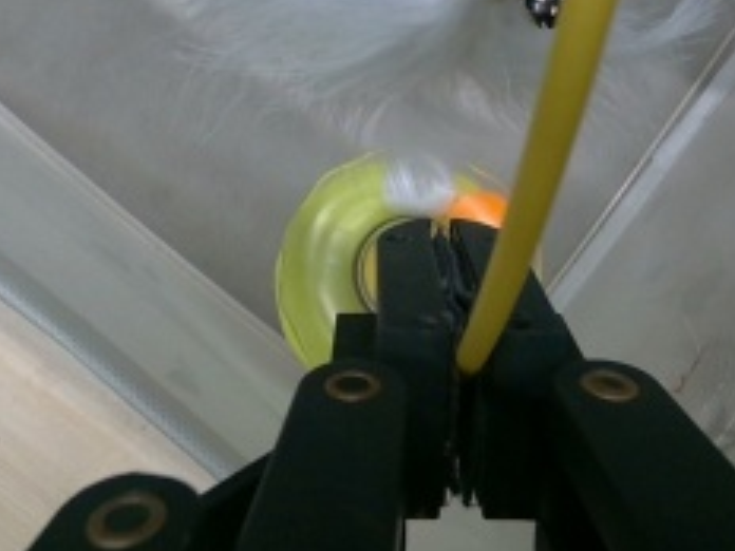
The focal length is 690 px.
the white feather tuft located at (356, 4) depth: 32.0 cm.
depth of pixel (514, 454): 8.2 cm.
pixel (594, 115) or pixel (692, 330) farther away: Pixel (594, 115).
pixel (166, 163) camera range: 32.6 cm.
range to pixel (641, 153): 32.7 cm.
range pixel (641, 153) to the white feather tuft located at (356, 4): 15.5 cm.
pixel (90, 1) camera depth: 32.4 cm.
pixel (514, 454) → pixel (594, 115) length: 27.9 cm.
